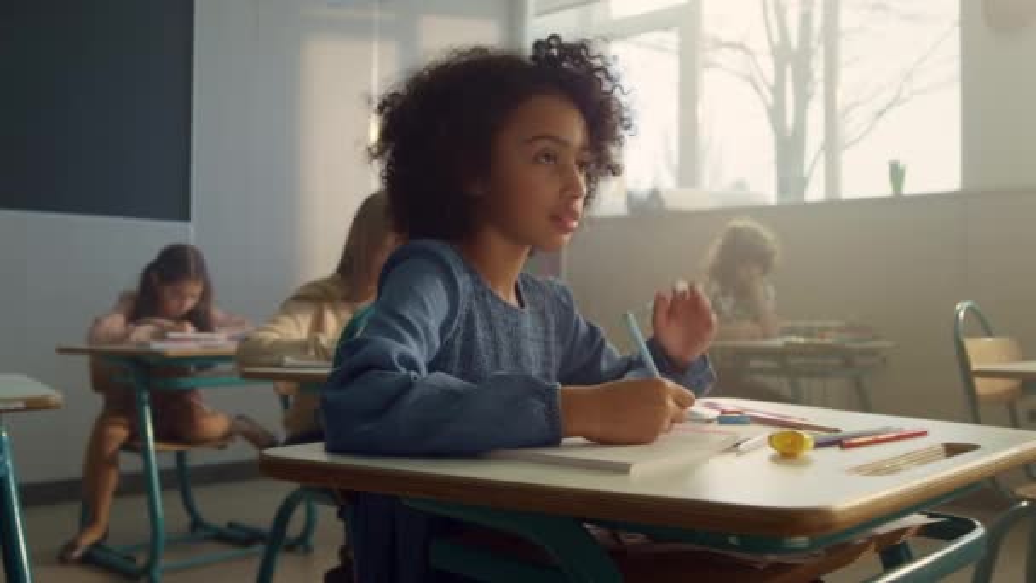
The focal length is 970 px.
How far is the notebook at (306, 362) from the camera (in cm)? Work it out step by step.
Edges: (282, 361), (331, 365)
Real size ≈ 11.8 cm
Apparent size = √((331 − 282)² + (365 − 361)²) = 49 px
Distance = focal length × real size / apparent size = 970 × 11.8 / 49 = 233.6 cm
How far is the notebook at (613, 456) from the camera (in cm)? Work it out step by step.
Edges: (496, 459), (737, 430)
Real size ≈ 19.3 cm
Apparent size = √((737 − 496)² + (459 − 430)²) = 243 px
Distance = focal length × real size / apparent size = 970 × 19.3 / 243 = 77.0 cm
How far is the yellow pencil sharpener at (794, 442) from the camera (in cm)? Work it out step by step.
Edges: (768, 443), (814, 443)
Real size ≈ 3.9 cm
Apparent size = 814 − 768 = 46 px
Distance = focal length × real size / apparent size = 970 × 3.9 / 46 = 82.2 cm
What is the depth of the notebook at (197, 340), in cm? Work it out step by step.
Edges: (147, 342), (237, 342)
Real size ≈ 27.3 cm
Apparent size = 237 − 147 = 90 px
Distance = focal length × real size / apparent size = 970 × 27.3 / 90 = 294.2 cm
